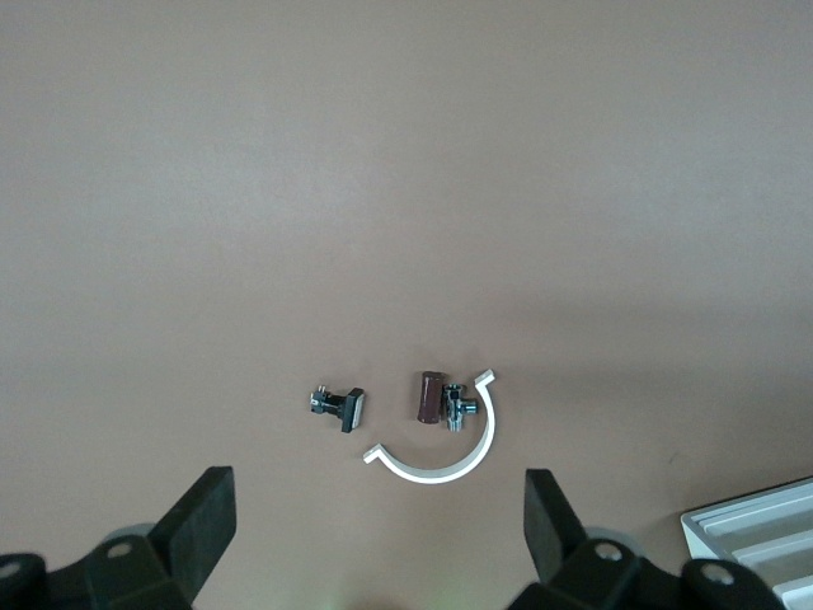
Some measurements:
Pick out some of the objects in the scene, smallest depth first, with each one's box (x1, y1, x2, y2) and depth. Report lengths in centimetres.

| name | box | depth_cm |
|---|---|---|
| dark brown cylinder | [418, 371, 445, 424] | 60.8 |
| black metal connector | [310, 385, 365, 433] | 61.5 |
| white plastic tray | [681, 478, 813, 610] | 62.3 |
| white curved plastic part | [363, 370, 495, 484] | 63.4 |

